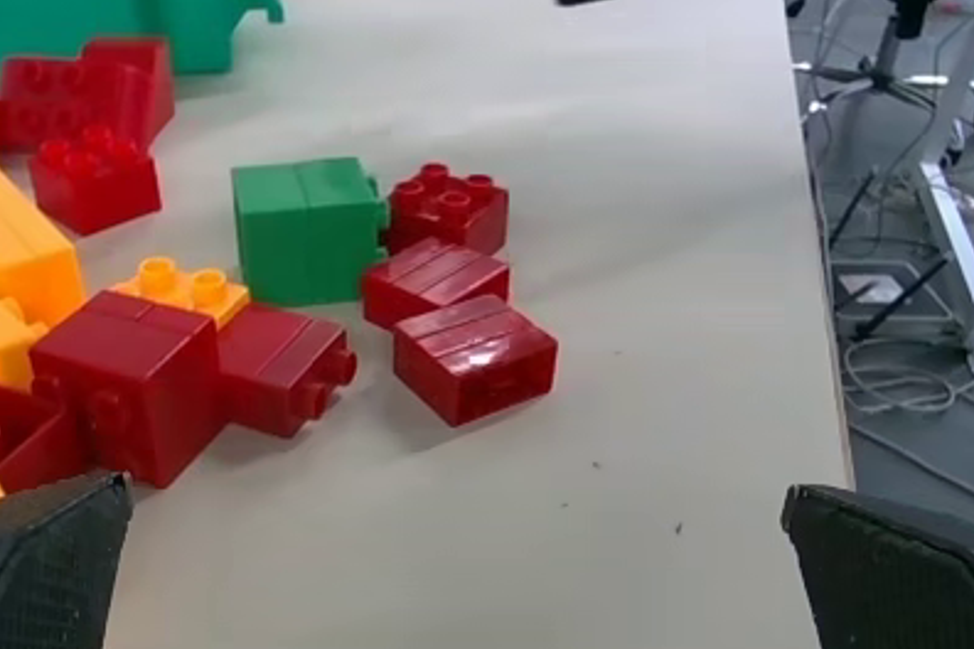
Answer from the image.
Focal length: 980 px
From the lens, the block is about 10.6 inches away.
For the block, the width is 1.6 inches.
